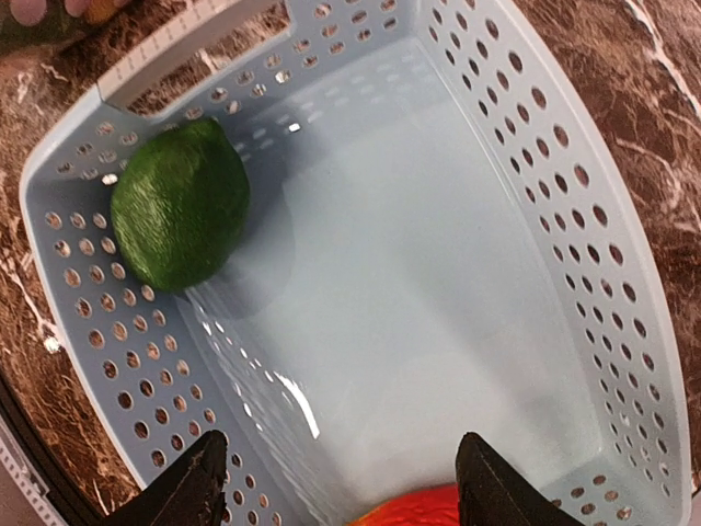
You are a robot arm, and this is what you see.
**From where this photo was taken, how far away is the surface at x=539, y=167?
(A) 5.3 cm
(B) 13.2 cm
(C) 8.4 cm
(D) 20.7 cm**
B

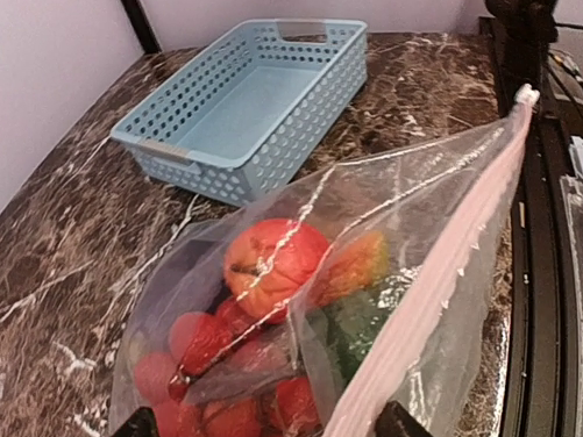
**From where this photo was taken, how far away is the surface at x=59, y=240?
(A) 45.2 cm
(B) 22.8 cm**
A

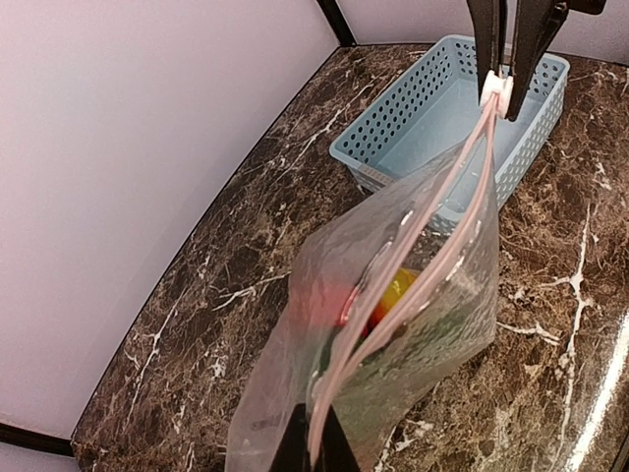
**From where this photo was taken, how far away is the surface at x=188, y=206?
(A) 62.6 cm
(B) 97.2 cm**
A

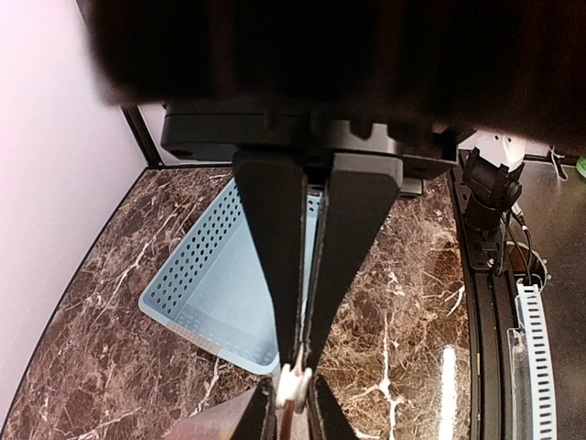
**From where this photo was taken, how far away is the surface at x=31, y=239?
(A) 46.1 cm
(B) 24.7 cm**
A

